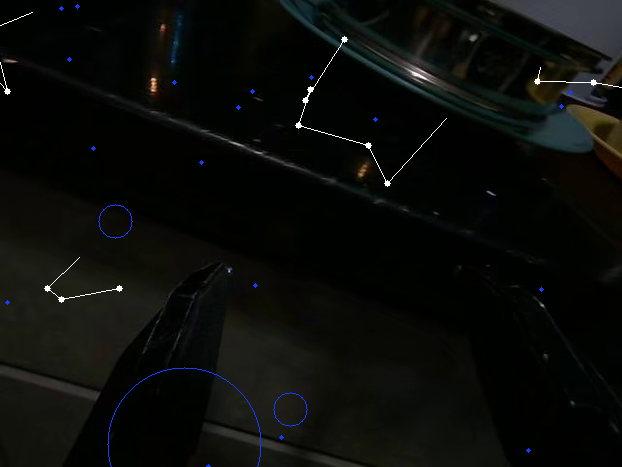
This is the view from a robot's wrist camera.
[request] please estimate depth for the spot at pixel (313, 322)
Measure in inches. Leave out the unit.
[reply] 7.6
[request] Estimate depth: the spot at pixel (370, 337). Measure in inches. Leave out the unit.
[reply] 7.7
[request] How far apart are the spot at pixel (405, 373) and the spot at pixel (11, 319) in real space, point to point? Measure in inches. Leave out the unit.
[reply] 7.9
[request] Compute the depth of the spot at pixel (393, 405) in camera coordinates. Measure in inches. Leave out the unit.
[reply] 8.8
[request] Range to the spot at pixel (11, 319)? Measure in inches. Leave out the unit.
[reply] 7.9
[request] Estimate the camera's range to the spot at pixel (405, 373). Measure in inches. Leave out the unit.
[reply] 7.6
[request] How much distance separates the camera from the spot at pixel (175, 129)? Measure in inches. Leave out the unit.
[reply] 5.1
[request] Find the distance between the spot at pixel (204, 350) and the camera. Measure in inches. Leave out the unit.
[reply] 3.4
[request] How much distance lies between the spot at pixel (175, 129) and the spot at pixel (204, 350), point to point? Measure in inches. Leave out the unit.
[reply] 3.0
